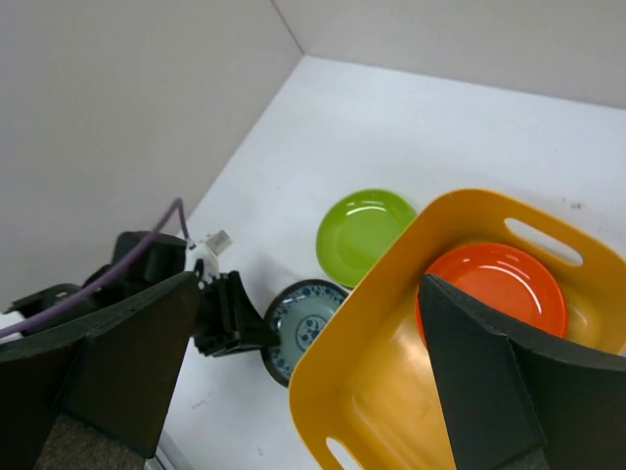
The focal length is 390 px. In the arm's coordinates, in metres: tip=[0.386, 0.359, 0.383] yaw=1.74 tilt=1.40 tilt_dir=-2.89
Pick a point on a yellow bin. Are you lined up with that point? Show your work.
Yellow bin: at (362, 386)
Spot straight below the gripper: (454, 390)
Error right in the picture ~ -0.107 m
Error up in the picture ~ 0.010 m
Picture right, in the arm's axes = (cos(yaw), sin(yaw)) = (cos(1.74), sin(1.74)) = (-0.168, 0.986)
Picture up, in the arm's axes = (-sin(yaw), cos(yaw)) = (-0.986, -0.168)
Move = error right * picture right + error up * picture up = -0.107 * (-0.168, 0.986) + 0.010 * (-0.986, -0.168) = (0.008, -0.107) m
Goal = tip + move = (0.386, 0.359) + (0.008, -0.107) = (0.394, 0.252) m
Length of the move = sqrt(0.008**2 + (-0.107)**2) = 0.107 m
Lined up (within 0.02 m)? 0.107 >= 0.02, so no
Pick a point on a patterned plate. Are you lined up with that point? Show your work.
Patterned plate: at (303, 308)
Spot straight below the gripper: (454, 390)
Error right in the picture ~ -0.189 m
Error up in the picture ~ 0.118 m
Picture right, in the arm's axes = (cos(yaw), sin(yaw)) = (cos(1.74), sin(1.74)) = (-0.168, 0.986)
Picture up, in the arm's axes = (-sin(yaw), cos(yaw)) = (-0.986, -0.168)
Move = error right * picture right + error up * picture up = -0.189 * (-0.168, 0.986) + 0.118 * (-0.986, -0.168) = (-0.085, -0.206) m
Goal = tip + move = (0.386, 0.359) + (-0.085, -0.206) = (0.301, 0.153) m
Length of the move = sqrt((-0.085)**2 + (-0.206)**2) = 0.223 m
Lined up (within 0.02 m)? 0.223 >= 0.02, so no
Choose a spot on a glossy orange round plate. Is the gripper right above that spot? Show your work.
Glossy orange round plate: at (496, 273)
Spot straight below the gripper: (454, 390)
Error right in the picture ~ 0.070 m
Error up in the picture ~ 0.117 m
Picture right, in the arm's axes = (cos(yaw), sin(yaw)) = (cos(1.74), sin(1.74)) = (-0.168, 0.986)
Picture up, in the arm's axes = (-sin(yaw), cos(yaw)) = (-0.986, -0.168)
Move = error right * picture right + error up * picture up = 0.070 * (-0.168, 0.986) + 0.117 * (-0.986, -0.168) = (-0.127, 0.049) m
Goal = tip + move = (0.386, 0.359) + (-0.127, 0.049) = (0.259, 0.408) m
Length of the move = sqrt((-0.127)**2 + 0.049**2) = 0.136 m
Lined up (within 0.02 m)? 0.136 >= 0.02, so no
